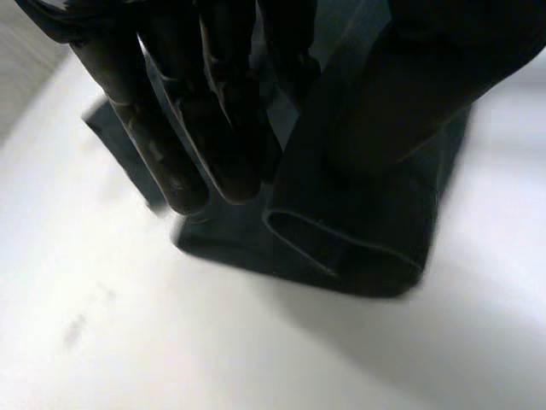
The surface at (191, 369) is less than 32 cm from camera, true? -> yes
